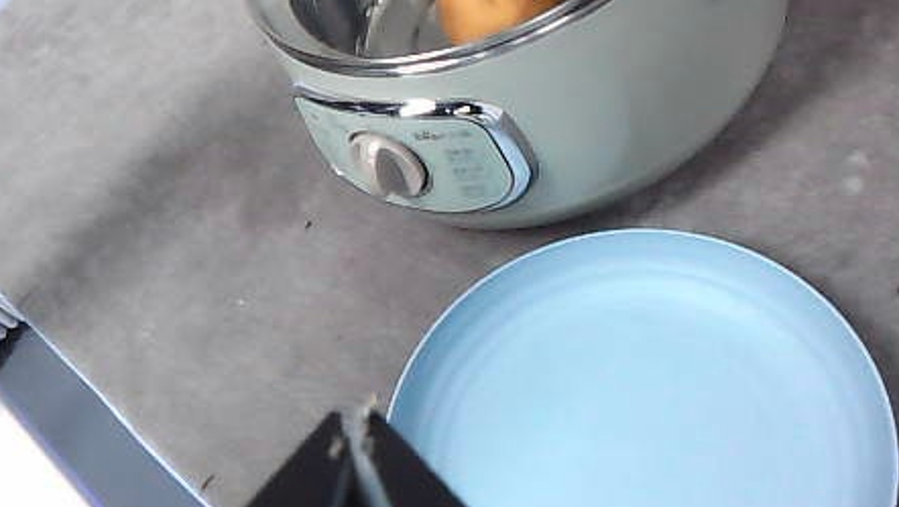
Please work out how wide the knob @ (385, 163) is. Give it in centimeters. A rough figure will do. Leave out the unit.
4
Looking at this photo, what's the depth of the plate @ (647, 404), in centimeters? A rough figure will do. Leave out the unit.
39
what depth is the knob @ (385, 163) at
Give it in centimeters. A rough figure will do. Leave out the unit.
41
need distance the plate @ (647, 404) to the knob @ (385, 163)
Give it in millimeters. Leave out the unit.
154
